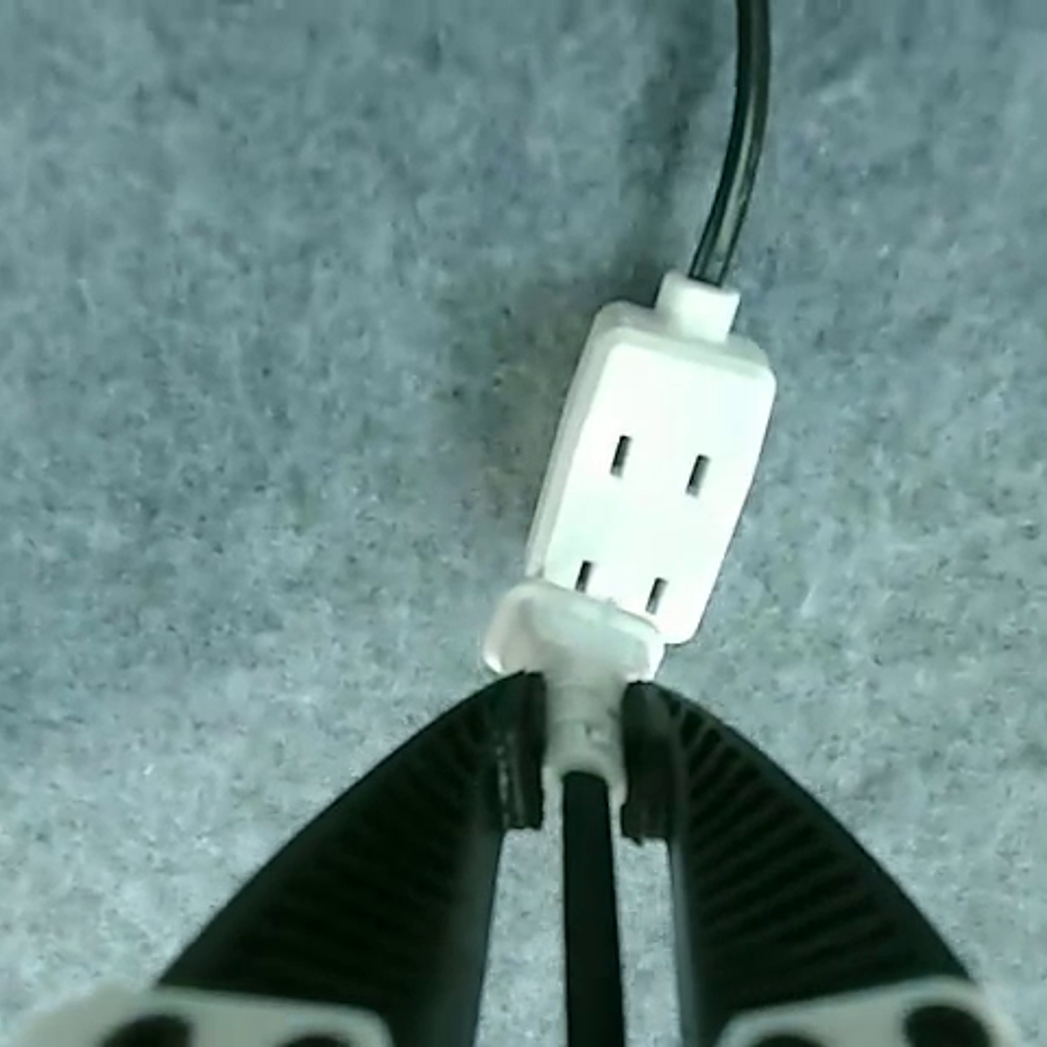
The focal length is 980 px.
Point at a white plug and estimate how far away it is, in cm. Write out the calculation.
Pixel: (670, 402)
Endpoints: (562, 421), (748, 483)
Apparent size = √((748 - 562)² + (483 - 421)²) = 196 px
Real size ≈ 2.9 cm
Depth = focal length · real size / apparent size = 980 · 2.9 / 196 = 14.5 cm
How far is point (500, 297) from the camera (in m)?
0.15
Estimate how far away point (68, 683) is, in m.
0.17
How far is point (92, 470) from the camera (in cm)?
16.0
